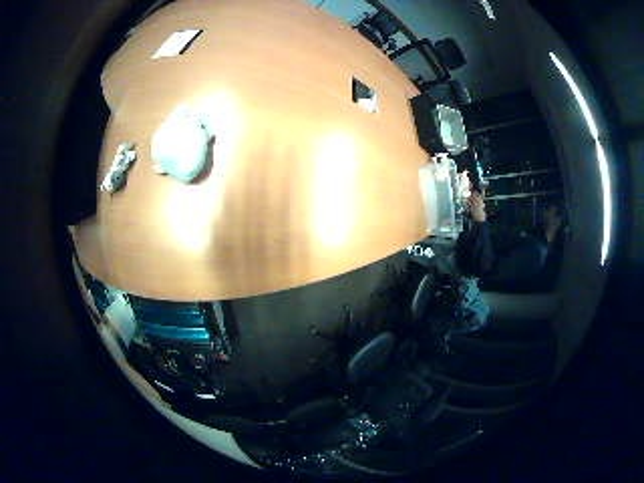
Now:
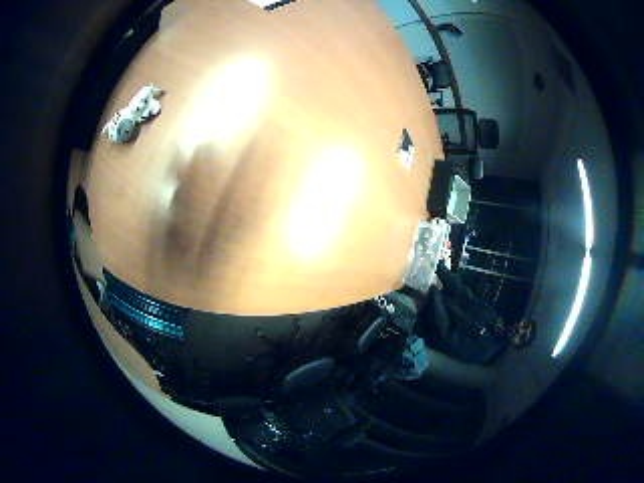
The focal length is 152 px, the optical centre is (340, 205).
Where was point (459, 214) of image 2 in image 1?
[458, 140]
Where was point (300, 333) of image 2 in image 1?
[353, 318]
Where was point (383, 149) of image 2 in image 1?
[338, 105]
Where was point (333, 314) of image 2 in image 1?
[380, 290]
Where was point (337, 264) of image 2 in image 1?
[330, 224]
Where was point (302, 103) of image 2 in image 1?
[235, 99]
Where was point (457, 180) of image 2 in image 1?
[441, 108]
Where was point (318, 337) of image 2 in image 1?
[374, 316]
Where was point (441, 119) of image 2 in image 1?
[405, 62]
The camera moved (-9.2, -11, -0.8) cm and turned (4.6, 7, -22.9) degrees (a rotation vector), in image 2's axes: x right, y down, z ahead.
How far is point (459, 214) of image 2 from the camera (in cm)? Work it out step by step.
In image 1: (458, 140)
Lens distortion: too large to triangulate
Estimated depth ≈ 104.8 cm
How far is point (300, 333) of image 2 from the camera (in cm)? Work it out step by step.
In image 1: (353, 318)
Lens distortion: too large to triangulate
Estimated depth ≈ 133.1 cm
